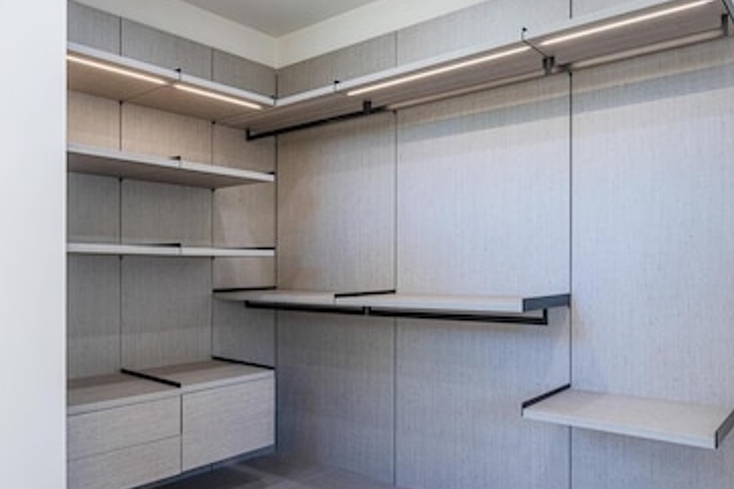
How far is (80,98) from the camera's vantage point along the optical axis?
3.11m

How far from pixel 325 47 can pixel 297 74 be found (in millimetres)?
256

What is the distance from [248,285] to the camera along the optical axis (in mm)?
4012

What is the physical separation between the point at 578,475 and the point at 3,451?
246cm

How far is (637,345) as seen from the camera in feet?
9.34

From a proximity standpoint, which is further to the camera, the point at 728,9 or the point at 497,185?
the point at 497,185

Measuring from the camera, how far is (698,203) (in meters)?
2.72

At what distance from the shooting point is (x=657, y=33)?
8.71 ft

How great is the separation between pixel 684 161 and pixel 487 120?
93 centimetres

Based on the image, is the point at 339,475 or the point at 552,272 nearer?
the point at 552,272

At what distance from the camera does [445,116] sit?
11.4 ft

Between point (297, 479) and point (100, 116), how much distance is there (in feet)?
7.65

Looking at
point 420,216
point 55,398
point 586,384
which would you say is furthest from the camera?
point 420,216

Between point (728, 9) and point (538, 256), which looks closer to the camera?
point (728, 9)

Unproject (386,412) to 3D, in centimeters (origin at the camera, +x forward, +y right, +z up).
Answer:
(360, 10, -99)

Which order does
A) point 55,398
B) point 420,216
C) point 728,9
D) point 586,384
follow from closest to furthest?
1. point 55,398
2. point 728,9
3. point 586,384
4. point 420,216

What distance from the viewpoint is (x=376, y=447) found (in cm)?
362

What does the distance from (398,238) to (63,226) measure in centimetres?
196

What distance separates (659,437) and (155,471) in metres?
2.13

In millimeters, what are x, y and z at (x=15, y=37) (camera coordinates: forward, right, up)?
(2022, -1212, 711)

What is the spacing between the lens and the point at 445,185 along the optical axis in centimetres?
345

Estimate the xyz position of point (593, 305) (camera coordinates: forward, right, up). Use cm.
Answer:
(297, 102, -29)

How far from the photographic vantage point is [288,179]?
13.7ft
